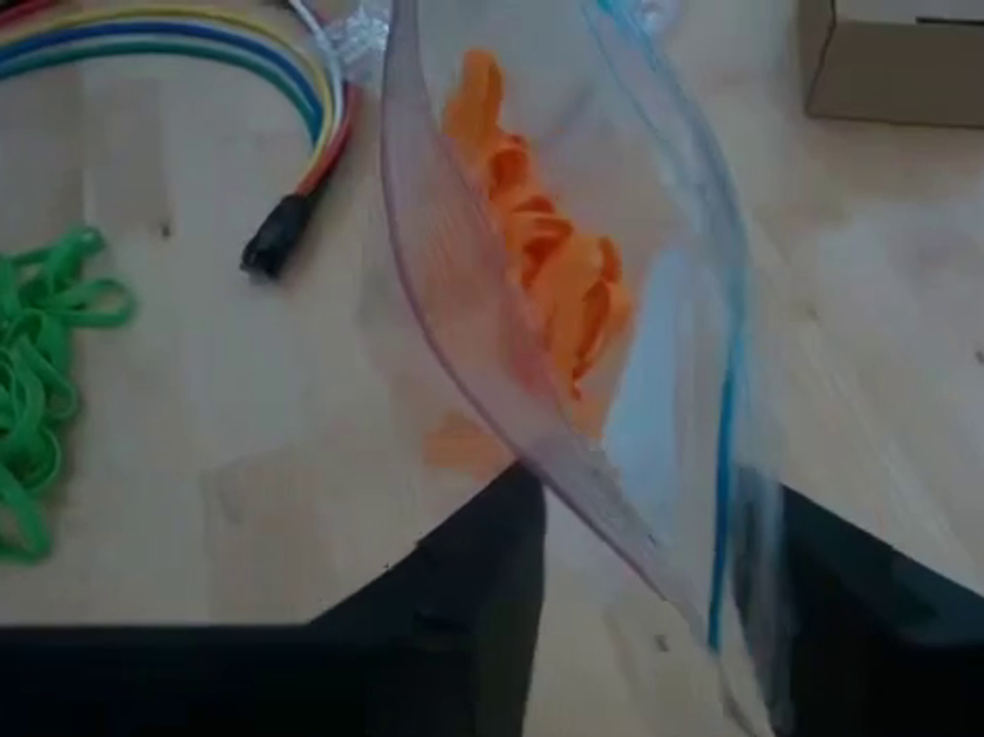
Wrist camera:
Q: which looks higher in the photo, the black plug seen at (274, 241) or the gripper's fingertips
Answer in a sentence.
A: The black plug seen at (274, 241) is higher in the photo.
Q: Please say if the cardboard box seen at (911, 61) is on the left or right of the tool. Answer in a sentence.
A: The answer is right.
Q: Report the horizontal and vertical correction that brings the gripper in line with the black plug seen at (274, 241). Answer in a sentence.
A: Move 5.5 in left and 0.3 in up to align with the black plug seen at (274, 241).
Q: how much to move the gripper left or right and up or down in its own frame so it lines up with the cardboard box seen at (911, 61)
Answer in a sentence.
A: The in-plane displacement from the gripper axis to the cardboard box seen at (911, 61) amounts to 5.9 in right and 3.3 in up.
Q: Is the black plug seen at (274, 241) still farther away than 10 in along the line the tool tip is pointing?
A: no
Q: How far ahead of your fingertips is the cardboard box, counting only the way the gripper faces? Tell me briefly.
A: 9.7 in ahead.
